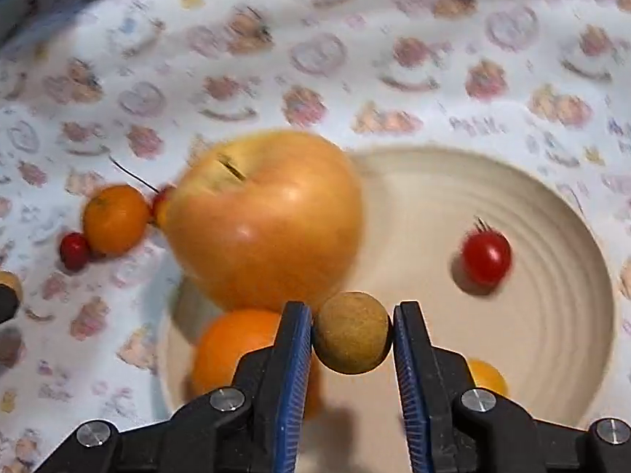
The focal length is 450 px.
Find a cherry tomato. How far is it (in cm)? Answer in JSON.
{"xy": [487, 255], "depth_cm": 18.7}
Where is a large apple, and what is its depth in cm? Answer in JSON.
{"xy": [264, 218], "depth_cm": 15.4}
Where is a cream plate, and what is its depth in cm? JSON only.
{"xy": [547, 324], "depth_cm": 17.1}
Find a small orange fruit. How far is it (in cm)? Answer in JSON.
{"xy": [115, 218], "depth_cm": 25.4}
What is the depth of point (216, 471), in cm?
6.1
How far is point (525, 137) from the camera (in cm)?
27.6
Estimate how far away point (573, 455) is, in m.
0.07
